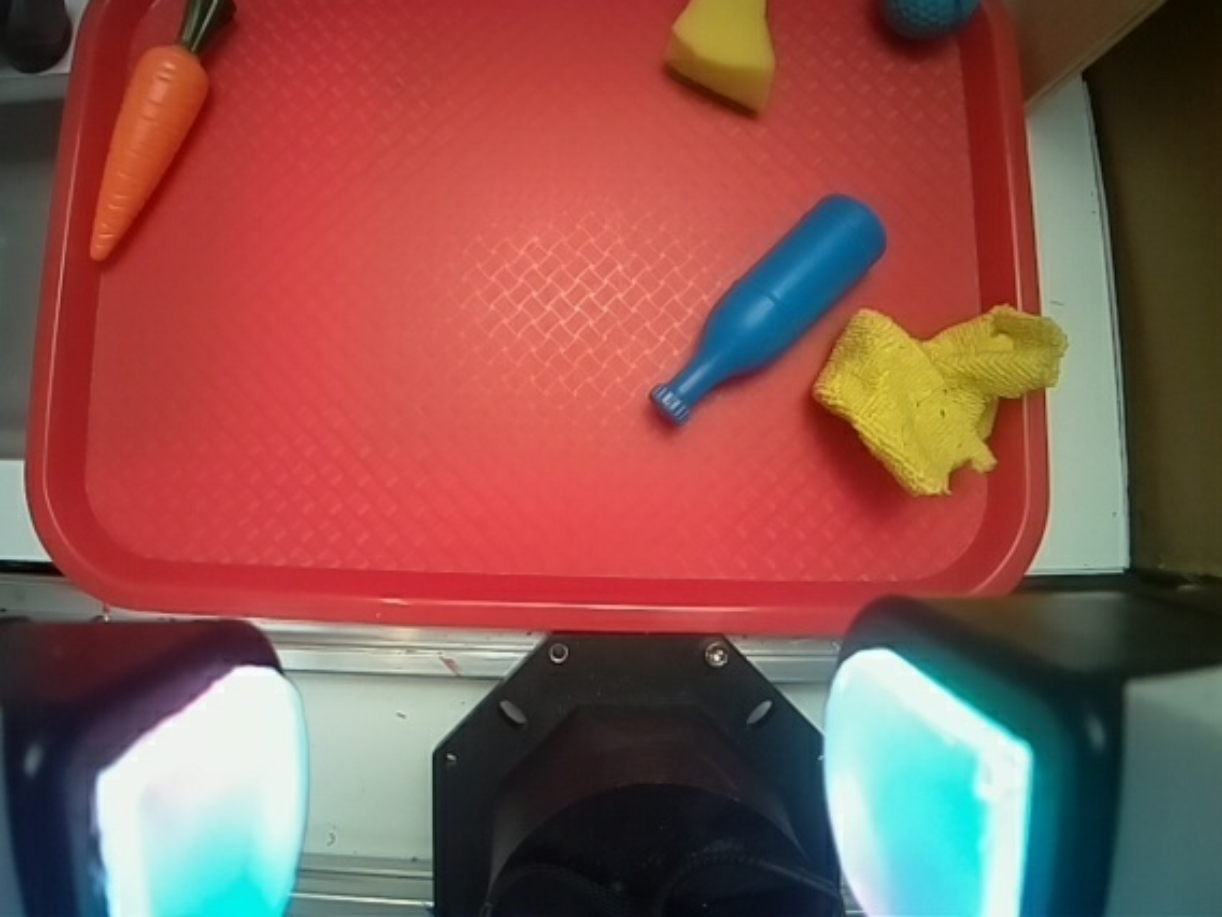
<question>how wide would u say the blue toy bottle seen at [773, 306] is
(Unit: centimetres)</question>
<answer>3.2 cm.</answer>
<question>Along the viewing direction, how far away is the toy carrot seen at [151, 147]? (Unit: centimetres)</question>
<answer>31.3 cm.</answer>
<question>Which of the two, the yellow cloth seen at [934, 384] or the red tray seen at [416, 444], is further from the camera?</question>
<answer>The red tray.</answer>
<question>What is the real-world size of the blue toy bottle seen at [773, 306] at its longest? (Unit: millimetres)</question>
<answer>116 mm.</answer>
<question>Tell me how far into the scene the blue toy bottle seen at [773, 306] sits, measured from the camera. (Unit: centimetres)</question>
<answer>27.2 cm.</answer>
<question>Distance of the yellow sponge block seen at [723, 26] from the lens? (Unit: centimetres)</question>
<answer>29.1 cm.</answer>
